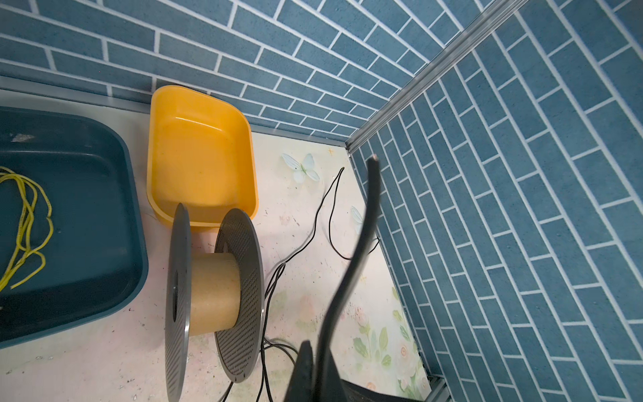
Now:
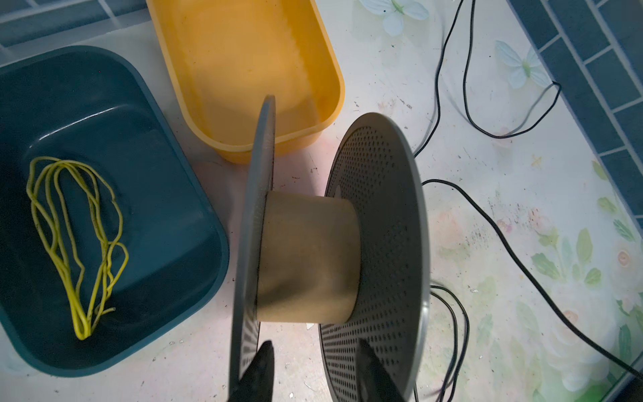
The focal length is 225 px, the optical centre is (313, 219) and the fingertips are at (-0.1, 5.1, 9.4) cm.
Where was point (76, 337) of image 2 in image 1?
out of view
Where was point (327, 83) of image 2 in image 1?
[249, 197]
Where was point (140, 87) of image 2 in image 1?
[123, 152]
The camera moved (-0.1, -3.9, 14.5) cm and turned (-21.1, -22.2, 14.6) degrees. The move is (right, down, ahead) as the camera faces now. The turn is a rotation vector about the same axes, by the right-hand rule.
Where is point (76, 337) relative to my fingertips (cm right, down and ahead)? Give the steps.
In image 1: out of view, so can't triangulate
Estimated depth ≈ 19.3 cm
Right of the camera ≈ -20.3 cm
Down from the camera ≈ 9.4 cm
From the fingertips = (right, down, depth) − fingertips = (-20.3, 9.4, 19.3) − (-0.1, 5.1, 9.4) = (-20.2, 4.3, 9.9) cm
If I closed now, would that point be between the fingertips? no
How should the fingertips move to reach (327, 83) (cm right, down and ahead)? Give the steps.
In image 1: (249, 197)
Lens distortion: small, but non-square pixels can throw off triangulation
Estimated depth ≈ 26.5 cm
Right of the camera ≈ 1.7 cm
Down from the camera ≈ -14.9 cm
From the fingertips = (right, down, depth) − fingertips = (1.7, -14.9, 26.5) − (-0.1, 5.1, 9.4) = (1.8, -20.0, 17.1) cm
If I closed now, would that point be between the fingertips? no
